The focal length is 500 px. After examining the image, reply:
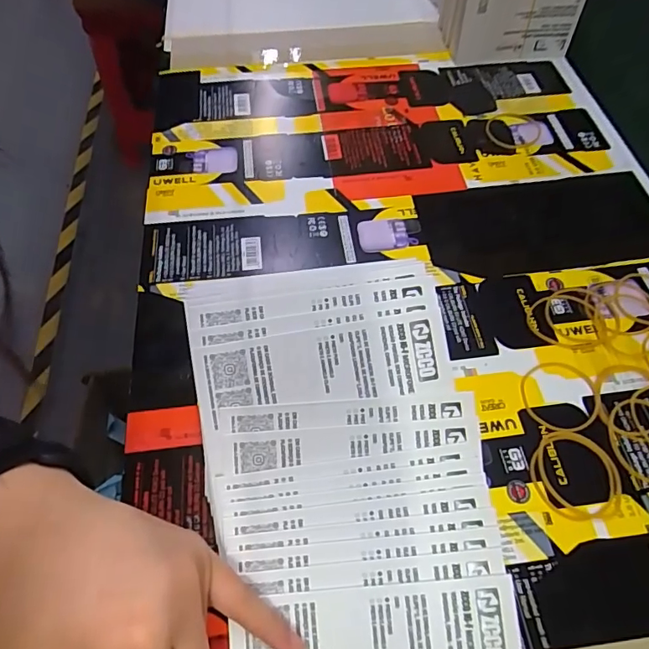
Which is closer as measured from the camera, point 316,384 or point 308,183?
point 316,384

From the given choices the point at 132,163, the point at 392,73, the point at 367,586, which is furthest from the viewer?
the point at 132,163

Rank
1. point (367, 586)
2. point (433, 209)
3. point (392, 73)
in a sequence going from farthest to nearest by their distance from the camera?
point (392, 73)
point (433, 209)
point (367, 586)

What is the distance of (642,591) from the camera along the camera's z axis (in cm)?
24.5

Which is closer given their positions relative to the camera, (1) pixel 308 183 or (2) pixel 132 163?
(1) pixel 308 183

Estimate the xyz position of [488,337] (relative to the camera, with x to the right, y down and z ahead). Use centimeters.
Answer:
(10.6, 0.8, 32.2)

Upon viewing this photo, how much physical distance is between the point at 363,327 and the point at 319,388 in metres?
0.036

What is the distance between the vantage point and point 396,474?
22.8cm

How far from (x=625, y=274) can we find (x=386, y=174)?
0.628ft

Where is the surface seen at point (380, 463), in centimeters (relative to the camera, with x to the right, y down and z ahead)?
(2.6, 6.4, 22.9)

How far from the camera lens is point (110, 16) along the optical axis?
126.0 cm

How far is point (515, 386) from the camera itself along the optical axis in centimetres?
30.4

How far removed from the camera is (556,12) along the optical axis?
45.7cm

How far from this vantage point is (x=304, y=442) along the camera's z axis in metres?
0.230

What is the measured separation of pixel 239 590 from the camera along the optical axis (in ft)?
0.664

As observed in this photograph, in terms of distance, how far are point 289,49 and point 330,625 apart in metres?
0.506

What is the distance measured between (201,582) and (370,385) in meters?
0.108

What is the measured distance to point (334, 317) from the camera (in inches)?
9.42

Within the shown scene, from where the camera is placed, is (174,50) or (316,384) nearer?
(316,384)

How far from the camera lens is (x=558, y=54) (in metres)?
0.490

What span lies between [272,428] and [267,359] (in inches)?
1.28

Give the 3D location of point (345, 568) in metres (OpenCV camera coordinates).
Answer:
(0.009, 0.106, 0.215)

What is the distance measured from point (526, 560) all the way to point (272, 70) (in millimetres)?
466
